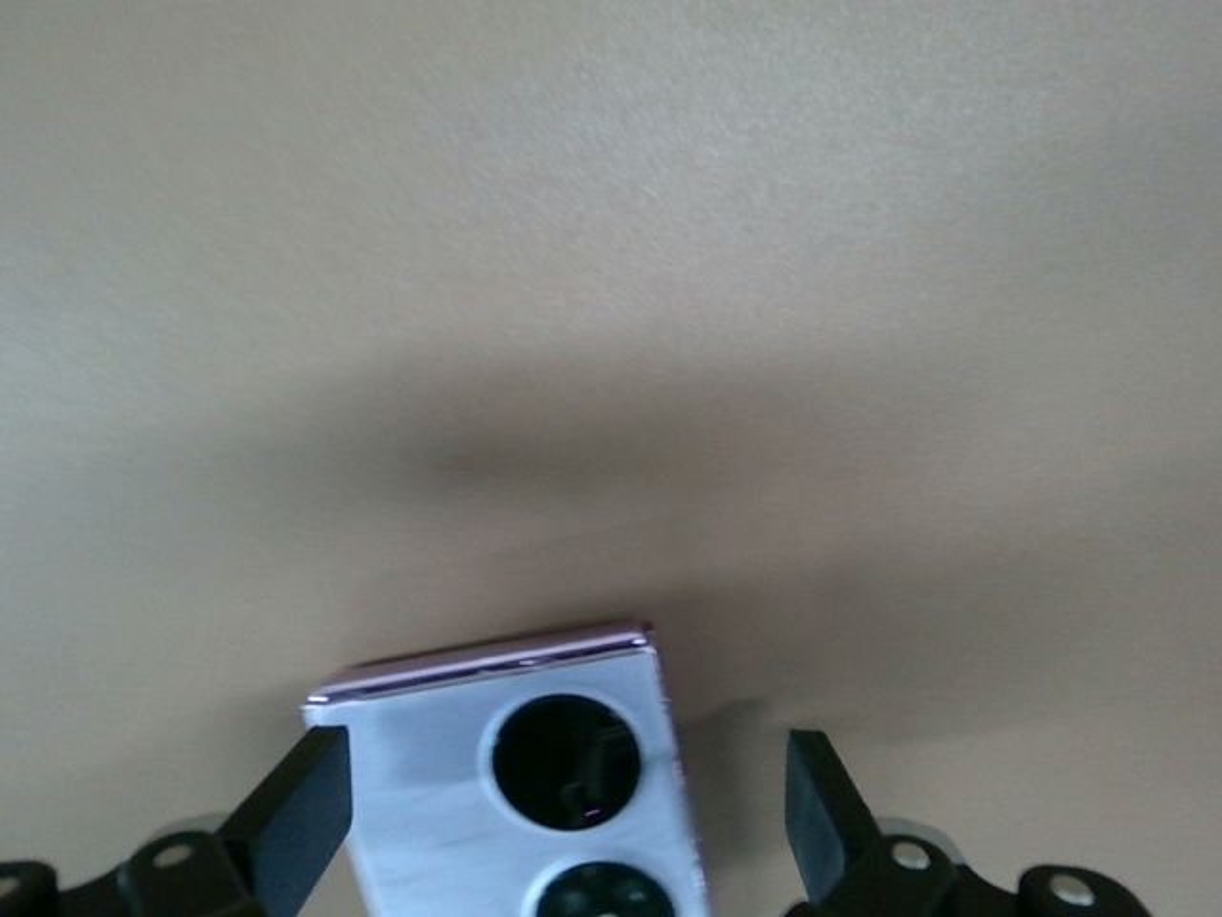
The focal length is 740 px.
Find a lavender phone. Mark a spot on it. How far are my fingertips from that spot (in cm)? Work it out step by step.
Where the fingertips would meet: pixel (570, 746), depth ≈ 16.4 cm
Lavender phone: pixel (510, 784), depth ≈ 15.2 cm
Ahead = object depth - fingertip depth = 15.2 - 16.4 = -1.2 cm
Right of the fingertips ≈ -1.2 cm
Down from the fingertips ≈ 0.3 cm
Distance = √(ahead² + right² + down²) = √((-1.2)² + (-1.2)² + 0.3²) = 1.7 cm
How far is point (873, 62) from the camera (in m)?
0.14
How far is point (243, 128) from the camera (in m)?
0.14
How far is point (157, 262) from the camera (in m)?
0.15
